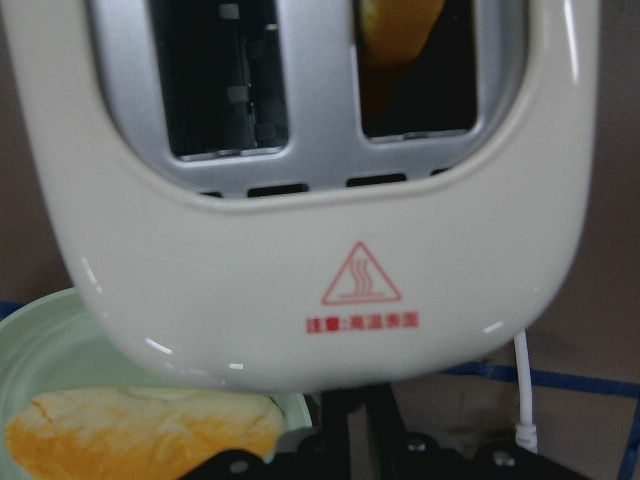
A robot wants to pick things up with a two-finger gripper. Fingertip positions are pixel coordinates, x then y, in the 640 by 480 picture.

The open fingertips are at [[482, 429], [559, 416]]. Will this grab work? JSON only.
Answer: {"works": true}

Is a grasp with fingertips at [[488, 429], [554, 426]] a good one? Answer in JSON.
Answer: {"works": true}

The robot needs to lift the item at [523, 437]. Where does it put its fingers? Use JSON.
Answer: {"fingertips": [[497, 415], [547, 413]]}

